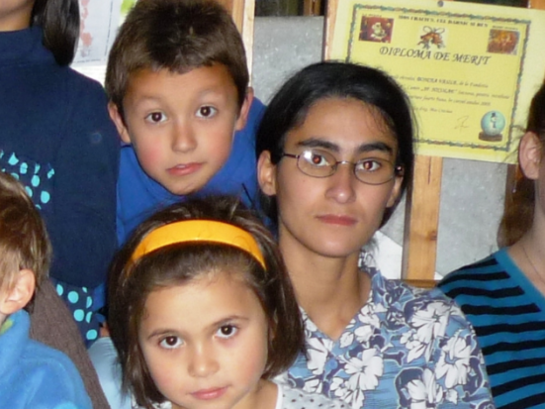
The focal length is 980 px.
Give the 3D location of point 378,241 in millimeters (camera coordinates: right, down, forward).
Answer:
(248, 87, 2502)

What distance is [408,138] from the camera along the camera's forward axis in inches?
71.8

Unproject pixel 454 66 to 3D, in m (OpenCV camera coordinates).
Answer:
(0.39, -0.31, 2.27)

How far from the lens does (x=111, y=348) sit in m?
1.70

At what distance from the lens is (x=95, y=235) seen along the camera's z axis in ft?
5.91

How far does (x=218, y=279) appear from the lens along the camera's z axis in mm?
1464

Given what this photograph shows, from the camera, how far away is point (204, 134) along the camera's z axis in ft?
6.28

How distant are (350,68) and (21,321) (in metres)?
0.74

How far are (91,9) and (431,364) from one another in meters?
1.11

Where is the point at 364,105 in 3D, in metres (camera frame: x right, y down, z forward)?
(0.15, -0.17, 1.75)

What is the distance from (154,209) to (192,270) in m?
0.52

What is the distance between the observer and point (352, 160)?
172cm

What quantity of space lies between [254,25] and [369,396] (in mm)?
996

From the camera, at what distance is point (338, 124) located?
173 cm

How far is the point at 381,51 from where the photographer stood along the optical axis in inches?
88.5

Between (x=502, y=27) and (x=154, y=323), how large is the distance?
3.91ft

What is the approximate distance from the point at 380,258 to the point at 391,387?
815mm

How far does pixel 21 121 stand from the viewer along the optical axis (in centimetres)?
181
